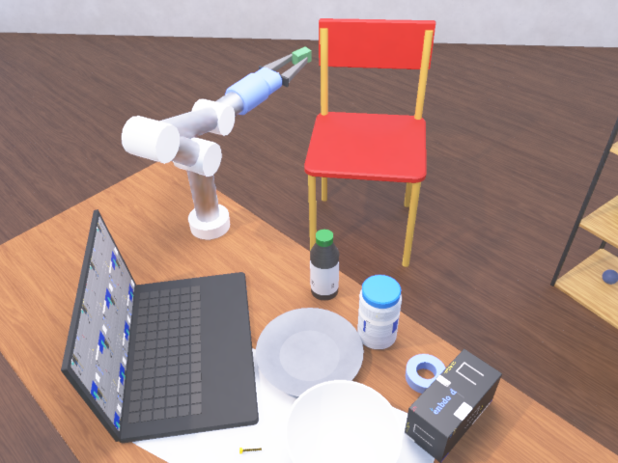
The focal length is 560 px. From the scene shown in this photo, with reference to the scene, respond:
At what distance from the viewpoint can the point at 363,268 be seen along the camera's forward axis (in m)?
2.296

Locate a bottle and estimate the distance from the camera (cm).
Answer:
(324, 266), 95.9 cm

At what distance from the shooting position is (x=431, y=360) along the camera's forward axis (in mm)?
901

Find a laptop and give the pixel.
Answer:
[159,348]

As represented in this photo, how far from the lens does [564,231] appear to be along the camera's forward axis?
7.978 ft

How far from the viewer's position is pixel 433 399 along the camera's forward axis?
0.788m

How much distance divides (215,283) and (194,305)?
0.206ft

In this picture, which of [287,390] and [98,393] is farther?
[287,390]

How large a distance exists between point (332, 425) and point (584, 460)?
353mm

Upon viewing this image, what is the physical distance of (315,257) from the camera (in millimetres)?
957

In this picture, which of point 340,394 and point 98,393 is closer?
point 98,393

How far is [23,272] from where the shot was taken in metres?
1.087

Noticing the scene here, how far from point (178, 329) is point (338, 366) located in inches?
11.16

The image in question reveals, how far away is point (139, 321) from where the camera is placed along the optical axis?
0.974 m

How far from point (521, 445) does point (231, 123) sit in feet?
2.652

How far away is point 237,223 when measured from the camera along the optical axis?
1.181 meters

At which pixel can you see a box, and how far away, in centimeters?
(451, 404), 78.2 centimeters

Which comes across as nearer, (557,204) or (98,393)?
(98,393)

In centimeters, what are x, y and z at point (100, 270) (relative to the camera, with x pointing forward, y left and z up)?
(86.8, 32.9, -6.2)

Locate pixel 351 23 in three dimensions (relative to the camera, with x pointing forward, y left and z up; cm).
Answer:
(204.8, -15.2, 75.9)
